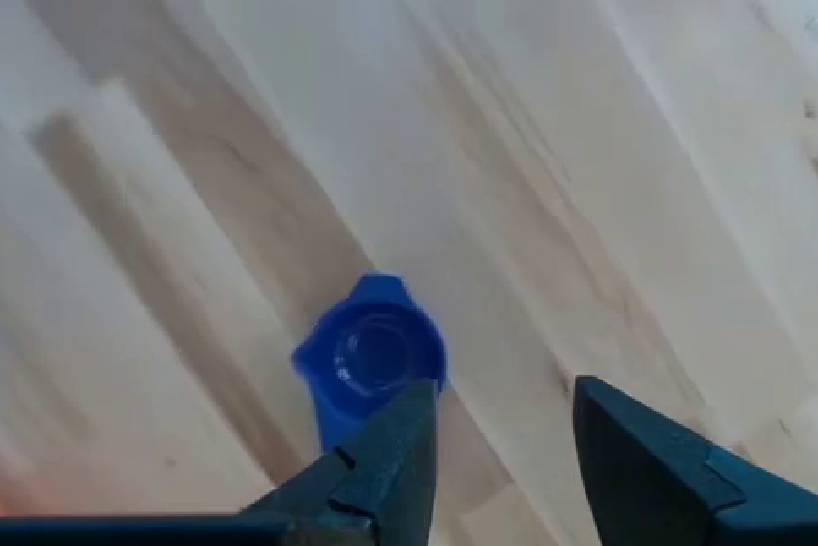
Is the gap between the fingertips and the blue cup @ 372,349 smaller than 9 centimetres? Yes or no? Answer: No
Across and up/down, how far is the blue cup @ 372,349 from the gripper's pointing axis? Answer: Left by 4.6 centimetres, down by 4.0 centimetres
